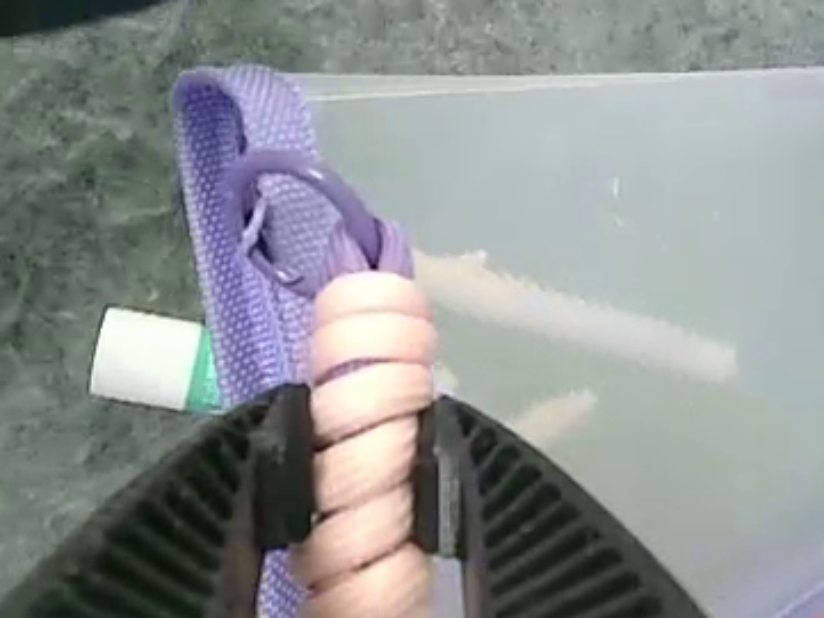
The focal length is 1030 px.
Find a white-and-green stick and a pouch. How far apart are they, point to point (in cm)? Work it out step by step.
White-and-green stick: pixel (154, 359), depth ≈ 22.2 cm
Pouch: pixel (667, 279), depth ≈ 26.2 cm
Offset across the image ≈ 12.1 cm
Depth offset = 26.2 - 22.2 = 4.0 cm
Total distance = sqrt(offset across the image^2 + depth offset^2) = sqrt(12.1^2 + 4.0^2) = 12.7 cm
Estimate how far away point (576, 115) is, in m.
0.26
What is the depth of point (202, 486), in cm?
11.1
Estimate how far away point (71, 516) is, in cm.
22.9
